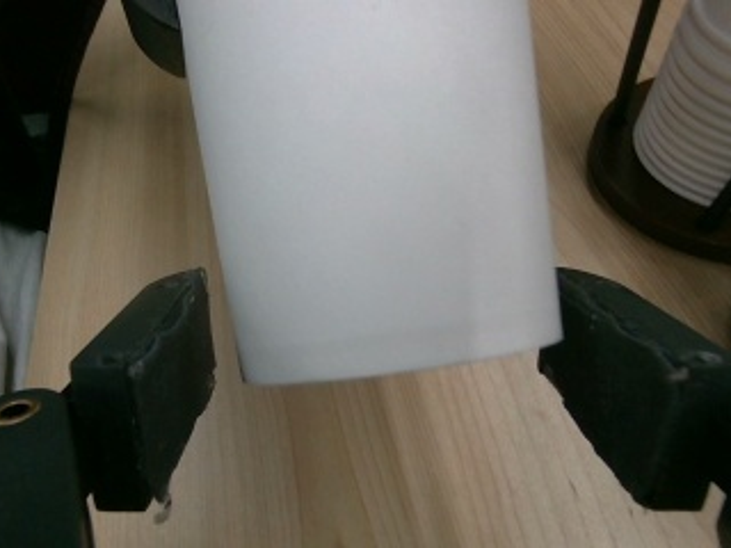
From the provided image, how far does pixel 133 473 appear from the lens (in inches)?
2.63

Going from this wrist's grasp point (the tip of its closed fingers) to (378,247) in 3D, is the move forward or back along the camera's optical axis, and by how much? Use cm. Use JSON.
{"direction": "back", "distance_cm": 3.0}

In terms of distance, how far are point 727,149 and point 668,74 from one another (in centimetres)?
3.6

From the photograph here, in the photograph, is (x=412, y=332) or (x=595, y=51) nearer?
(x=412, y=332)

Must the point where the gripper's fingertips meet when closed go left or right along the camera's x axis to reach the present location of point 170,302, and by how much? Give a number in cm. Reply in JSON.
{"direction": "left", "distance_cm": 3.6}

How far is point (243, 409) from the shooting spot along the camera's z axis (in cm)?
19.5

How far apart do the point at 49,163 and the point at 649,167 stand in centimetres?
34.6

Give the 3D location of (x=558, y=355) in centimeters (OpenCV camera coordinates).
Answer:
(3.5, 1.5, 9.2)

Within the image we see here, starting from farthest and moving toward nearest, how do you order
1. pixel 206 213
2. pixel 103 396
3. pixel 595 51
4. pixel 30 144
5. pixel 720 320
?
pixel 30 144, pixel 595 51, pixel 206 213, pixel 720 320, pixel 103 396

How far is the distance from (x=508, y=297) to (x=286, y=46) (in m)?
0.057

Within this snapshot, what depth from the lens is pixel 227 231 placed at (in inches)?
3.58

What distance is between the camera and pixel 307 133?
0.267 ft

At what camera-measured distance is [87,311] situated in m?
0.230

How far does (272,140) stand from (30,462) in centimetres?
5.7

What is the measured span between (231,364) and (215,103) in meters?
0.140

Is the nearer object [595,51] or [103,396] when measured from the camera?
[103,396]

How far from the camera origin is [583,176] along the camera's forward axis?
236 mm

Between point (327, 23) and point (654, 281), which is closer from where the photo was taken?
point (327, 23)

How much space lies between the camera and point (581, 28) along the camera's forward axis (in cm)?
29.6

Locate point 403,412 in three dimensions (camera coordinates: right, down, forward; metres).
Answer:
(0.014, 0.052, 0.187)

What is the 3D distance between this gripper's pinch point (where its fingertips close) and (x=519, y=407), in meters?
0.098

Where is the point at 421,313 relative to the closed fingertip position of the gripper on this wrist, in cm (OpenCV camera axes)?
(0.7, 0.0, -2.9)

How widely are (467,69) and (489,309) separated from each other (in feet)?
0.132

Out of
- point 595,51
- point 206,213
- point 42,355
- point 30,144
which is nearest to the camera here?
point 42,355

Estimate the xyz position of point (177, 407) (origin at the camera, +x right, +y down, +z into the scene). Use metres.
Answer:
(-0.030, 0.021, 0.077)

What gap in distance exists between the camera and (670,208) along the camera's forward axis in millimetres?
207

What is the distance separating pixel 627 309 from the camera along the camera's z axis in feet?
0.266
